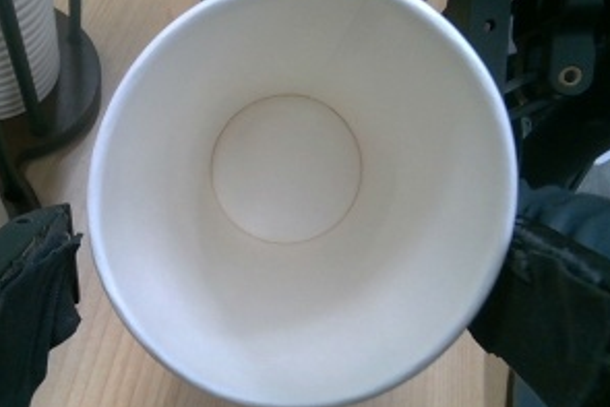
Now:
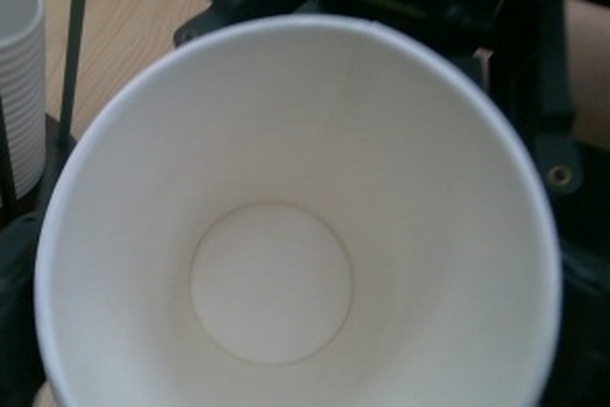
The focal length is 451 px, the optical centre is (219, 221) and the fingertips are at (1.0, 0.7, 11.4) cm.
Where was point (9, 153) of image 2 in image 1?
[27, 55]
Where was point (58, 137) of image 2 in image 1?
[69, 33]
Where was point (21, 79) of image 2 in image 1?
out of view
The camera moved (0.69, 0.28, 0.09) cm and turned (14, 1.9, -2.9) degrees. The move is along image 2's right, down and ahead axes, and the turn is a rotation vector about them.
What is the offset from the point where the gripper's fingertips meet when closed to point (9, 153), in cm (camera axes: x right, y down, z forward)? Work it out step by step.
In image 1: (27, 55)
Lens distortion: small
Without the rotation = (27, 55) rotated by (-14, -1.9, 2.9) degrees = (27, 161)
Disparity in x = 27 - 9 = 18 px
Pixels from centre = 27 - 219 = -192 px
Depth = (focal length * move right - pixels from centre * move ahead) / disparity = (451 * 0.69 - (-192) * 0.09) / 18 = (311.19 - (-17.28)) / 18 = 328.47 / 18 = 18.2 cm
Right of the camera = (x - centre x) * depth / focal length = (9 - 219) * 18.2 / 451 = -8.5 cm
Down from the camera = (y - centre y) * depth / focal length = (153 - 221) * 18.2 / 451 = -2.7 cm
Offset = (right, down, depth) - fingertips = (-8.5, -2.7, 18.2) - (1.0, 0.7, 11.4) = (-9.5, -3.4, 6.8) cm
Would the fingertips close on that exact spot? no
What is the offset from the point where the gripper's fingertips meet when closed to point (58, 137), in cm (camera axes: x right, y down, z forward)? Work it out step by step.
In image 1: (69, 33)
Lens distortion: small
Without the rotation = (69, 33) rotated by (-14, -1.9, 2.9) degrees = (70, 144)
Disparity in x = 70 - 58 = 12 px
Pixels from centre = 70 - 219 = -149 px
Depth = (focal length * move right - pixels from centre * move ahead) / disparity = (451 * 0.69 - (-149) * 0.09) / 12 = (311.19 - (-13.41)) / 12 = 324.6 / 12 = 27.1 cm
Right of the camera = (x - centre x) * depth / focal length = (58 - 219) * 27.1 / 451 = -9.7 cm
Down from the camera = (y - centre y) * depth / focal length = (137 - 221) * 27.1 / 451 = -5.0 cm
Offset = (right, down, depth) - fingertips = (-9.7, -5.0, 27.1) - (1.0, 0.7, 11.4) = (-10.7, -5.7, 15.7) cm
Would the fingertips close on that exact spot? no
